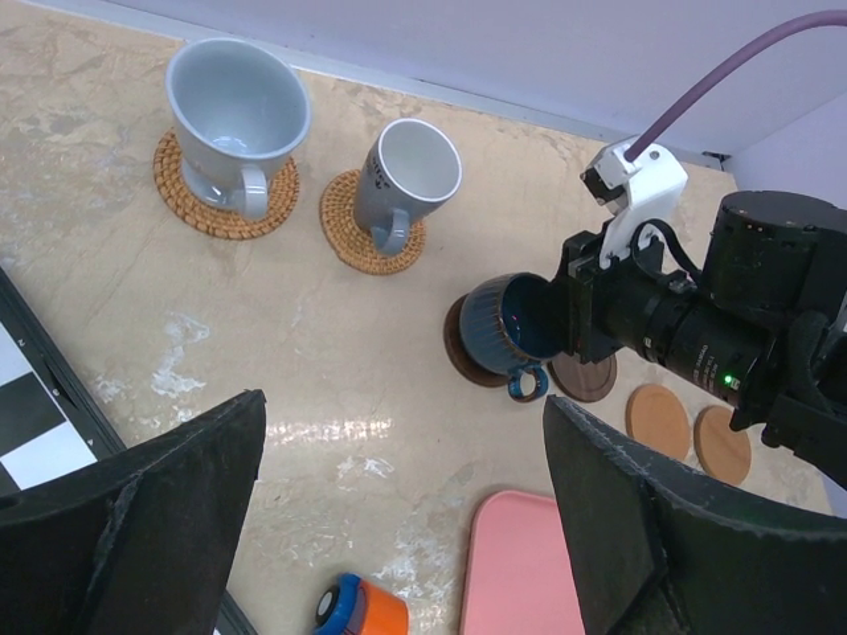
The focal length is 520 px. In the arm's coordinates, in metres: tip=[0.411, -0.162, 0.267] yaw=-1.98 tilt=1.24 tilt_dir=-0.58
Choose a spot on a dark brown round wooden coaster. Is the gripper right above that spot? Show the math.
Dark brown round wooden coaster: at (586, 382)
Where the gripper would land: (258, 469)
Gap right in the picture ~ 0.304 m
Gap up in the picture ~ 0.093 m
Picture right, in the arm's axes = (cos(yaw), sin(yaw)) = (cos(-1.98), sin(-1.98)) = (-0.398, -0.917)
Picture up, in the arm's axes = (-sin(yaw), cos(yaw)) = (0.917, -0.398)
Move = gap right * picture right + gap up * picture up = 0.304 * (-0.398, -0.917) + 0.093 * (0.917, -0.398) = (-0.036, -0.316) m
New position = tip + move = (0.411, -0.162) + (-0.036, -0.316) = (0.375, -0.478) m
Distance to move = sqrt((-0.036)**2 + (-0.316)**2) = 0.318 m
Lined up (within 0.02 m)? 0.318 >= 0.02, so no
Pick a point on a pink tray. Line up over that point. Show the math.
Pink tray: at (519, 581)
Where the gripper would land: (258, 469)
Gap right in the picture ~ 0.219 m
Gap up in the picture ~ -0.083 m
Picture right, in the arm's axes = (cos(yaw), sin(yaw)) = (cos(-1.98), sin(-1.98)) = (-0.398, -0.917)
Picture up, in the arm's axes = (-sin(yaw), cos(yaw)) = (0.917, -0.398)
Move = gap right * picture right + gap up * picture up = 0.219 * (-0.398, -0.917) + (-0.083) * (0.917, -0.398) = (-0.163, -0.168) m
New position = tip + move = (0.411, -0.162) + (-0.163, -0.168) = (0.248, -0.330) m
Distance to move = sqrt((-0.163)**2 + (-0.168)**2) = 0.234 m
Lined up already (within 0.02 m)? 0.234 >= 0.02, so no
